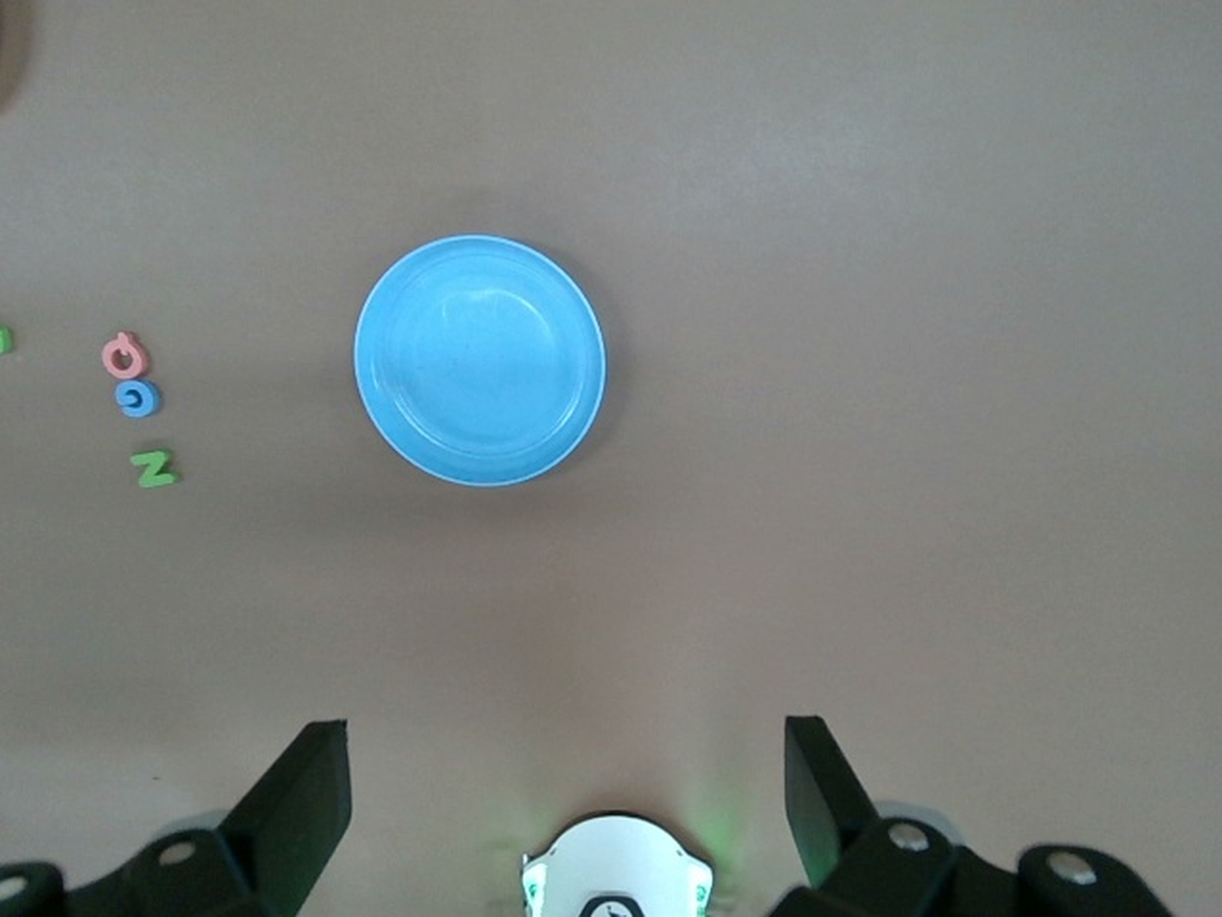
Q1. Tell me if the blue plate would slide into a 44 centimeters opening without touching the sides. (yes/no)
A1. yes

Q2. Checking: how far is the blue plate from my camera right now? (Unit: cm) Tell me briefly.
A2. In this image, the depth of the blue plate is roughly 59.9 centimeters.

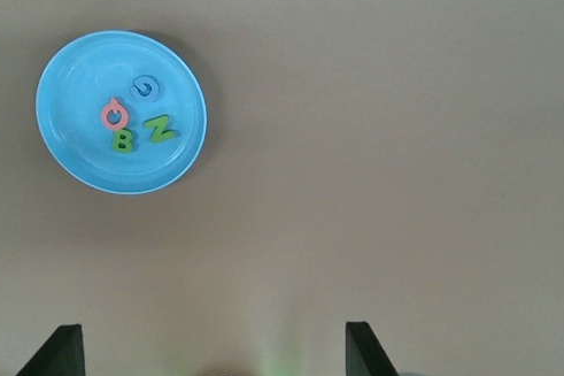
Q3. Checking: how far is the blue plate from my camera right now? (Unit: cm) Tell me briefly.
A3. In this image, the depth of the blue plate is roughly 53.4 centimeters.

